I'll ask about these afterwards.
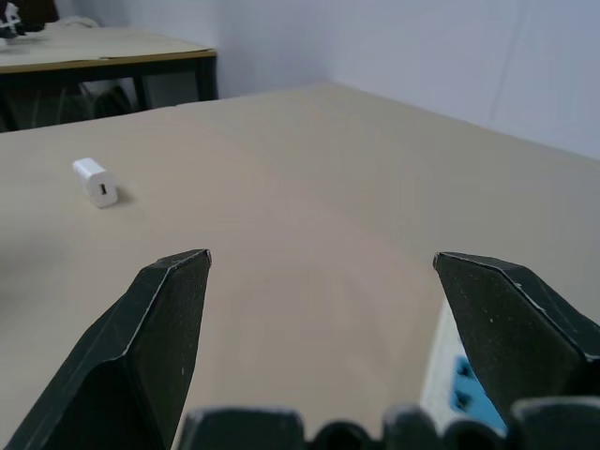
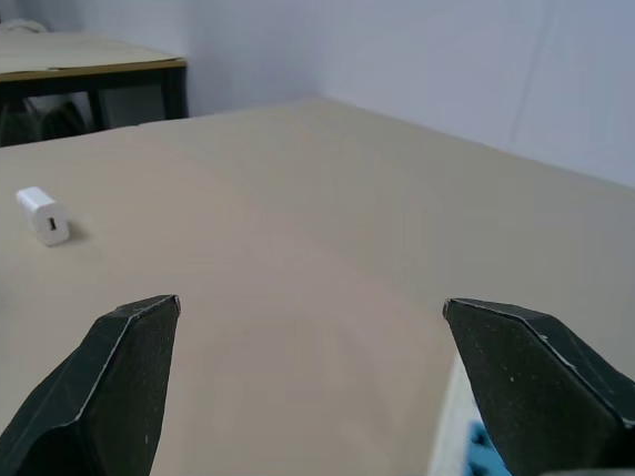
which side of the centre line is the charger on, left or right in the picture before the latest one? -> left
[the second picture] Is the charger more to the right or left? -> left
